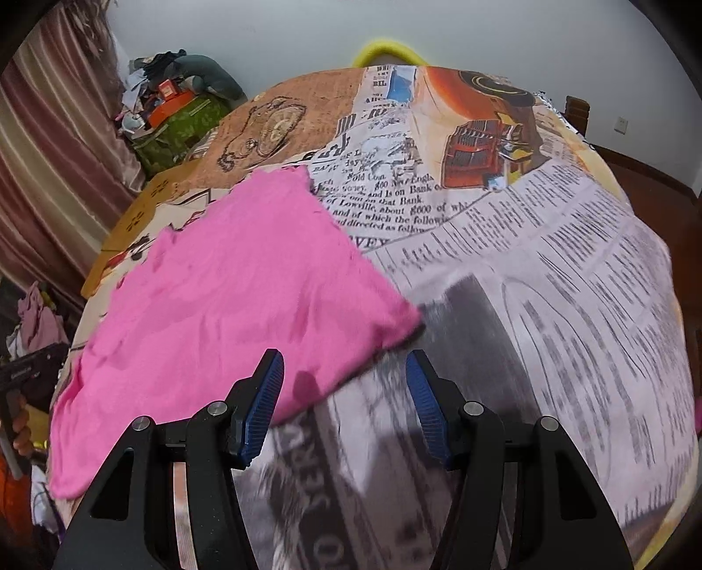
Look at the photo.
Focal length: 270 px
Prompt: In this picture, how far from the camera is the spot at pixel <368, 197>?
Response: 8.5 in

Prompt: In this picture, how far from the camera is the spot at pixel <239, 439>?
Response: 2.5 in

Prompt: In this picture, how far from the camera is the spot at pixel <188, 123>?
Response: 43.0 in

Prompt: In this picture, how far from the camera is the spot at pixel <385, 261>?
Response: 6.5 in

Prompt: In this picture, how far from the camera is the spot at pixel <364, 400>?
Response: 5.3 in

